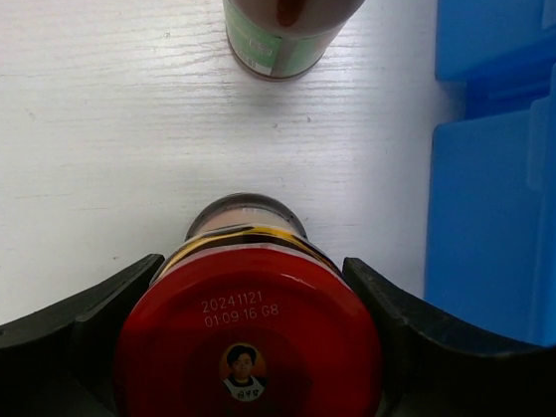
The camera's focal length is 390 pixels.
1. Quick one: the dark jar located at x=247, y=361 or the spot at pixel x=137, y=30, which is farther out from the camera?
spot at pixel x=137, y=30
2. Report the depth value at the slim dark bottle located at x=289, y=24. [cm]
12.8
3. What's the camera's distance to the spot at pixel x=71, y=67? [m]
0.205
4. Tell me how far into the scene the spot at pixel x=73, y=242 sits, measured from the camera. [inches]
8.6
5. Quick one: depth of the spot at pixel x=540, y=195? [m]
0.128
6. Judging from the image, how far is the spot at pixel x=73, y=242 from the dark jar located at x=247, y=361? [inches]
6.7
